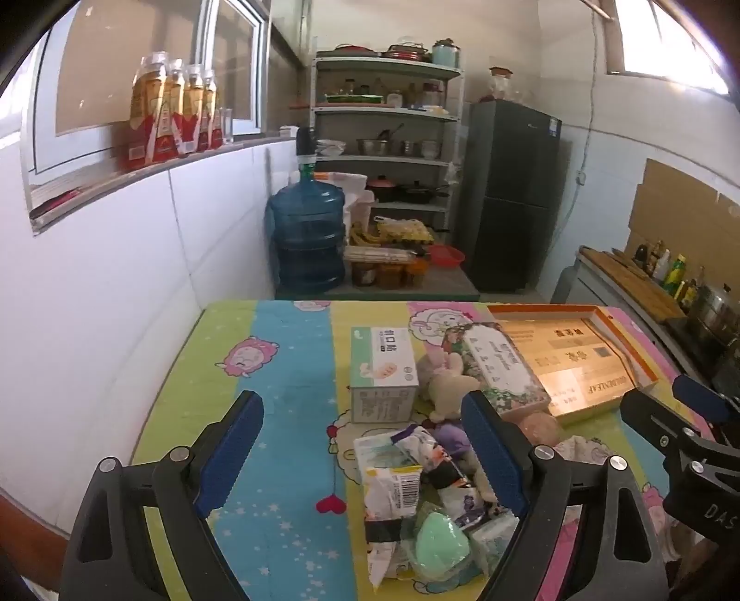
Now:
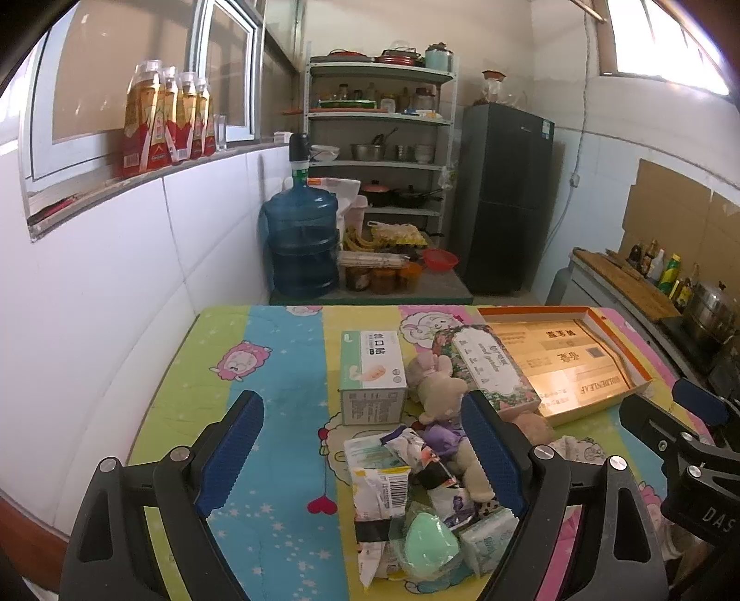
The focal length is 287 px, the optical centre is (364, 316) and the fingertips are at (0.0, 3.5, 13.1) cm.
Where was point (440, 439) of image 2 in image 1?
[451, 438]
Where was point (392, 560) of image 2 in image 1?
[402, 560]
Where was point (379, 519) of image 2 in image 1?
[390, 519]
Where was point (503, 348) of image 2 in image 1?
[513, 346]
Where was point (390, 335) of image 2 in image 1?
[400, 332]
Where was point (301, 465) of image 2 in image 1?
[309, 463]
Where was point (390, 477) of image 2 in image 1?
[402, 477]
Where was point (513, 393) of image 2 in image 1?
[524, 392]
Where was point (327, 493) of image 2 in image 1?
[336, 492]
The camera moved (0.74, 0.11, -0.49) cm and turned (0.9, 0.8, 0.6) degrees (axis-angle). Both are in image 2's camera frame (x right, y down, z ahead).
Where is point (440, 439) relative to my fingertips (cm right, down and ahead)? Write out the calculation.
Match in image 1: (451, 438)
Lens distortion: too large to triangulate
Depth ≈ 24.7 cm
Right of the camera ≈ 7.2 cm
Down from the camera ≈ 11.7 cm
From the fingertips = (right, down, depth) − fingertips = (7.2, 11.7, 24.7) − (0.0, 3.5, 13.1) = (7.2, 8.2, 11.6) cm
If I closed now, would that point be between the fingertips? no
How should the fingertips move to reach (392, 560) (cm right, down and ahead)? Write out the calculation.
Match in image 1: (402, 560)
Lens distortion: too large to triangulate
Depth ≈ 16.6 cm
Right of the camera ≈ 2.2 cm
Down from the camera ≈ 19.5 cm
From the fingertips = (right, down, depth) − fingertips = (2.2, 19.5, 16.6) − (0.0, 3.5, 13.1) = (2.2, 16.0, 3.5) cm
If I closed now, would that point be between the fingertips? no
